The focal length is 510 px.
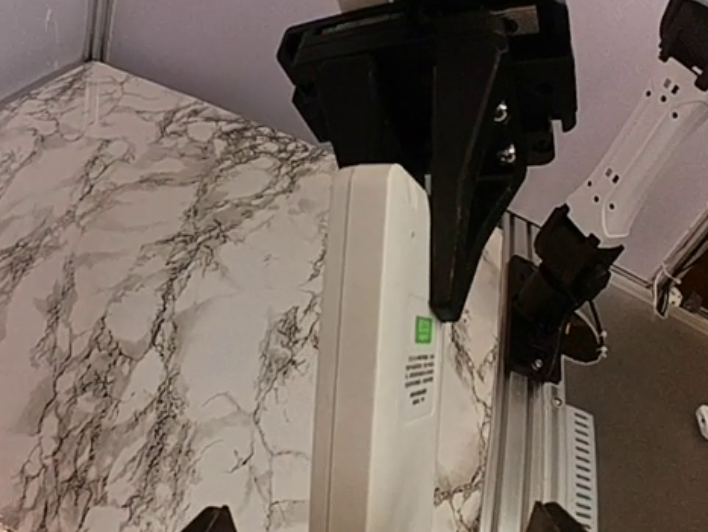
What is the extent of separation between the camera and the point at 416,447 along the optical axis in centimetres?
12.5

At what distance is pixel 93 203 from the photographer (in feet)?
1.637

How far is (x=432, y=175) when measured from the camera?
0.445 ft

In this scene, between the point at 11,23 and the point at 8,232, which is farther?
the point at 11,23

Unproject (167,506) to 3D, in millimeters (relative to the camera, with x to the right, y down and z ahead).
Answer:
(-132, 168, 316)

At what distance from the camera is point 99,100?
63.8cm

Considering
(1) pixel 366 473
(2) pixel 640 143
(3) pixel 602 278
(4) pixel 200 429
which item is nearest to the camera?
(1) pixel 366 473

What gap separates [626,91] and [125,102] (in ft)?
2.278

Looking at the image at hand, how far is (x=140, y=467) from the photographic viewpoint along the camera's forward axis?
32.9cm

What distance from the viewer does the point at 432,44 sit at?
0.150 metres

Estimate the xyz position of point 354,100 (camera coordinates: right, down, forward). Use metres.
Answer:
(0.000, -0.051, 0.154)

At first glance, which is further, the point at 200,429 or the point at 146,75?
the point at 146,75

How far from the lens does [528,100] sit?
0.171 m

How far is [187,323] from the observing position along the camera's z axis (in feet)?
1.426

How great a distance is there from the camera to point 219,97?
2.523 ft

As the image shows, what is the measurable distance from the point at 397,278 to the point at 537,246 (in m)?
0.463

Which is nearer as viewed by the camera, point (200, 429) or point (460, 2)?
point (460, 2)

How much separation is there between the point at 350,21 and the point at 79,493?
0.336 meters

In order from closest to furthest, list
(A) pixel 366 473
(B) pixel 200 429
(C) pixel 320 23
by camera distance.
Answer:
(A) pixel 366 473 < (C) pixel 320 23 < (B) pixel 200 429

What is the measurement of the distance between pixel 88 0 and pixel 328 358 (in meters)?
0.834

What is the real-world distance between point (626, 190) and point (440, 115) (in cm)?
38.5

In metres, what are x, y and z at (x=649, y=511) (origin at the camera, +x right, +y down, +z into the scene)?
(0.302, 0.254, 0.425)

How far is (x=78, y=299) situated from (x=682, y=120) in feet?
1.850
